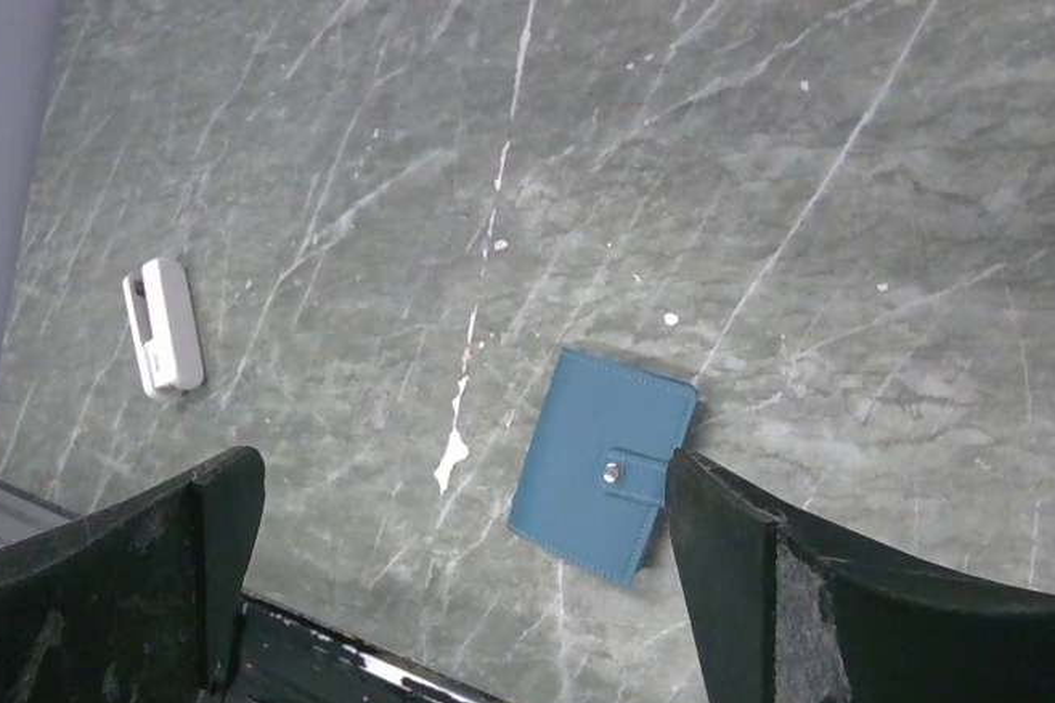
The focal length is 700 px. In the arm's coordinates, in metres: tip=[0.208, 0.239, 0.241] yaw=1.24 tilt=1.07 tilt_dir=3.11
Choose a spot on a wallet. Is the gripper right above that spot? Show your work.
Wallet: at (615, 413)
Where the gripper would land: (696, 470)
Offset right in the picture ≈ -0.035 m
Offset up in the picture ≈ 0.029 m
Picture right, in the arm's axes = (cos(yaw), sin(yaw)) = (cos(1.24), sin(1.24)) = (0.325, 0.946)
Picture up, in the arm's axes = (-sin(yaw), cos(yaw)) = (-0.946, 0.325)
Move = offset right × picture right + offset up × picture up = -0.035 × (0.325, 0.946) + 0.029 × (-0.946, 0.325) = (-0.039, -0.024) m
Target = tip + move = (0.208, 0.239) + (-0.039, -0.024) = (0.169, 0.215) m
Length of the move = √((-0.039)² + (-0.024)²) = 0.046 m
Lined up (within 0.02 m)? 0.046 ≥ 0.02, so no
